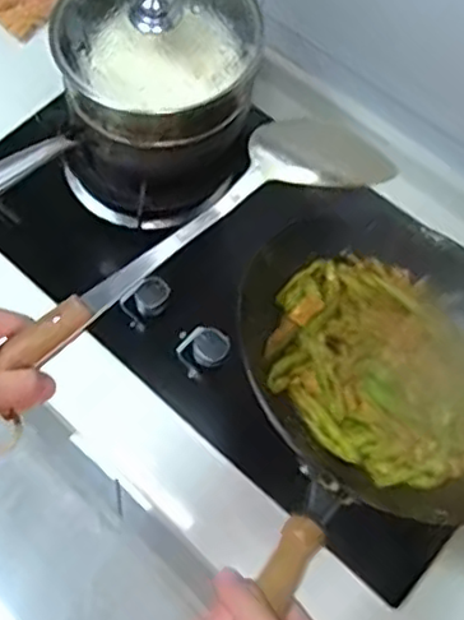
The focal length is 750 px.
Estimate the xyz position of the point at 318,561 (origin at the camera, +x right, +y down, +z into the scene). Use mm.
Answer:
(89, 266, 810)

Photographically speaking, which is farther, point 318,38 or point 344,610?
point 318,38

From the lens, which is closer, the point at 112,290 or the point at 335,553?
the point at 112,290

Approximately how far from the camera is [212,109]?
0.81 metres

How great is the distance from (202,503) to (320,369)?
3.172 feet

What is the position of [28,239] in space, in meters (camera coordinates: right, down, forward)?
(-0.284, -0.099, 1.020)

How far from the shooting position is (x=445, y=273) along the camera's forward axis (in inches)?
32.86

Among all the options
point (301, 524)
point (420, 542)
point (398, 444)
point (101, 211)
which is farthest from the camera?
point (101, 211)

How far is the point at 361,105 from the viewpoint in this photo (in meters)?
1.06

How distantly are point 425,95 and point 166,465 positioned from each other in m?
0.98

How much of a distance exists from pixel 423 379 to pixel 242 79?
0.36 m

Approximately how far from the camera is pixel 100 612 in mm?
1599

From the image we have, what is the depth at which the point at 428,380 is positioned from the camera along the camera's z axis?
77.6 centimetres

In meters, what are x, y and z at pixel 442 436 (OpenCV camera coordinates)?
(0.200, 0.122, 0.751)

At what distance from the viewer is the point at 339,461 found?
2.350ft

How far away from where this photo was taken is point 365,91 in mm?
1072

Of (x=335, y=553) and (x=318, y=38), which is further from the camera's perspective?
(x=318, y=38)

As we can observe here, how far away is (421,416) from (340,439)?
0.290 ft

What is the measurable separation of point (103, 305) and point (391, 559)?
497 millimetres

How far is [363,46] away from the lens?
1037 mm

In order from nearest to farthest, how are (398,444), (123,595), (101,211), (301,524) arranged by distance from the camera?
(301,524)
(398,444)
(101,211)
(123,595)

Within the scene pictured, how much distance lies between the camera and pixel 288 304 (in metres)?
0.79

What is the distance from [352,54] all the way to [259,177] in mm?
594
